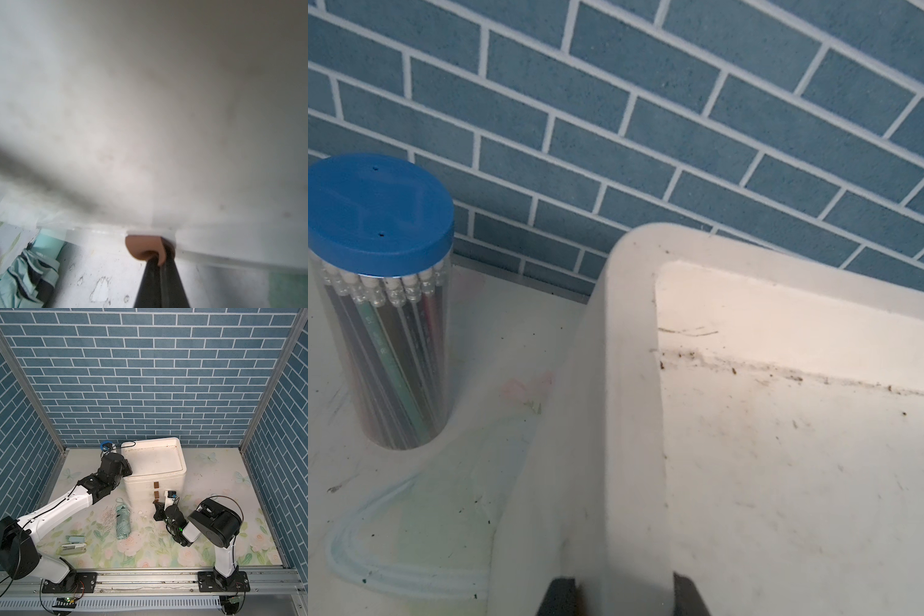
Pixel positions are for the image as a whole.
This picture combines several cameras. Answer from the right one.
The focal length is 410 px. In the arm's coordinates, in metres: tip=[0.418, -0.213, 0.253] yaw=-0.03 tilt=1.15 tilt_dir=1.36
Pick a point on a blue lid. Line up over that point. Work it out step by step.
Blue lid: at (374, 223)
Going straight down, the gripper lands at: (621, 582)
Error right in the picture ≈ -0.102 m
Error up in the picture ≈ 0.141 m
Picture right, in the arm's axes = (cos(yaw), sin(yaw)) = (cos(-0.03), sin(-0.03)) = (1.000, -0.030)
Picture up, in the arm's axes = (-sin(yaw), cos(yaw)) = (0.030, 1.000)
Move = error right × picture right + error up × picture up = -0.102 × (1.000, -0.030) + 0.141 × (0.030, 1.000) = (-0.098, 0.144) m
Goal = tip + move = (0.418, -0.213) + (-0.098, 0.144) = (0.320, -0.069) m
Length of the move = √((-0.098)² + 0.144²) = 0.174 m
Lined up before the move (within 0.02 m)? 0.174 ≥ 0.02, so no
